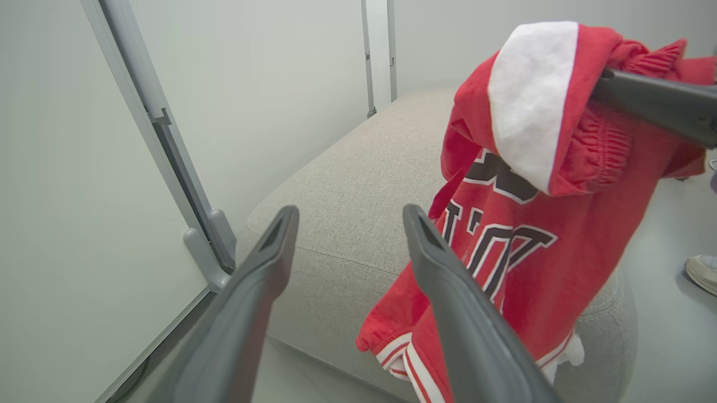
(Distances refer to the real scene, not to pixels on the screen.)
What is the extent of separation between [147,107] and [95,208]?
216mm

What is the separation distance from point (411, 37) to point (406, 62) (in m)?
0.122

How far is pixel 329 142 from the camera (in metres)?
1.208

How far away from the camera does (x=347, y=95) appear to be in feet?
4.319

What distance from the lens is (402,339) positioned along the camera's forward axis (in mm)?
226

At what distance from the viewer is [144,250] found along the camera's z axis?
557 millimetres

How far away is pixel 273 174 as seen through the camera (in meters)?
0.909

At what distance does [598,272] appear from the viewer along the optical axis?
15.5cm

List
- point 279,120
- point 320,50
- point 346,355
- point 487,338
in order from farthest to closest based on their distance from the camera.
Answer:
1. point 320,50
2. point 279,120
3. point 346,355
4. point 487,338

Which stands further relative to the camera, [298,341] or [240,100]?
[240,100]

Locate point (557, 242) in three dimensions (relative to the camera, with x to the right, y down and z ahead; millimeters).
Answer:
(116, 29, 157)

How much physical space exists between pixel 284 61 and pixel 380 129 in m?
0.433

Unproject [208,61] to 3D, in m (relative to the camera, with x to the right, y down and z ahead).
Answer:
(-0.356, -0.311, 0.639)

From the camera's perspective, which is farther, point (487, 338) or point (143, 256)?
point (143, 256)

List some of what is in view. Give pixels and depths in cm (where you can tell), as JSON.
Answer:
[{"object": "shoe", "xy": [703, 271]}, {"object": "clothing", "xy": [532, 252], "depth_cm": 16.5}]

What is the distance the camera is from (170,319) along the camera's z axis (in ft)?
2.054

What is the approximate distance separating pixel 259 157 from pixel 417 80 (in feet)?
3.193

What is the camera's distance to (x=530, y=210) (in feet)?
0.523
